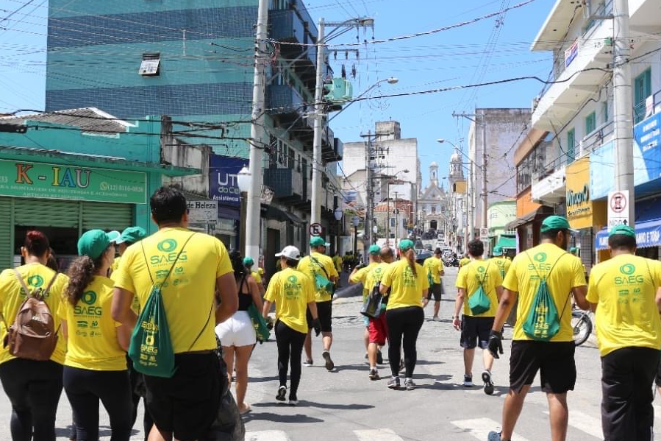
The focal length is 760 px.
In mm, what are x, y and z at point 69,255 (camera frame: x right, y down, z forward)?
(-7085, 961, 20530)

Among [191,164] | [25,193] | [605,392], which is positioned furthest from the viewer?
[191,164]

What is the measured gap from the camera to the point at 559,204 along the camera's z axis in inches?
1397

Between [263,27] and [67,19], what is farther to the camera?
[67,19]

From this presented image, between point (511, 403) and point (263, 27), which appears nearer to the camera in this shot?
point (511, 403)

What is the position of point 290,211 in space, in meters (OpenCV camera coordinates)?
(-2.13, -0.47, 40.60)

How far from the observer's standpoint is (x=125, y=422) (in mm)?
4783

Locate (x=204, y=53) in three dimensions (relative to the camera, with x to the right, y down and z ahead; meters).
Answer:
(-5.63, -7.47, 34.07)

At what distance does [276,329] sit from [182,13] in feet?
94.2

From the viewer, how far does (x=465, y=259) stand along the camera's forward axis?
608 inches

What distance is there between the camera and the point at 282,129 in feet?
122

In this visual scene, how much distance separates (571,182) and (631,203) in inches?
506

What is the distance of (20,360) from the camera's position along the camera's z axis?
16.4 ft

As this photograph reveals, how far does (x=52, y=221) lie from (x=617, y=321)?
58.0 ft

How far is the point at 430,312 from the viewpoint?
22393 millimetres

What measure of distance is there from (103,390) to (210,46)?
101 feet

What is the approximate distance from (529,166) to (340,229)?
14.3 meters

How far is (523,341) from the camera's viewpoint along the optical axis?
5.82 meters

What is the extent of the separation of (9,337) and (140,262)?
143 centimetres

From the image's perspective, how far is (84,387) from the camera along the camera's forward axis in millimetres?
4646

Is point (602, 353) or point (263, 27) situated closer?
point (602, 353)

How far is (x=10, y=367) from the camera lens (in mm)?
5018

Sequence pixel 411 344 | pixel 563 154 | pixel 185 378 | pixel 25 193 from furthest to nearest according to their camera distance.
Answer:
pixel 563 154 > pixel 25 193 > pixel 411 344 > pixel 185 378
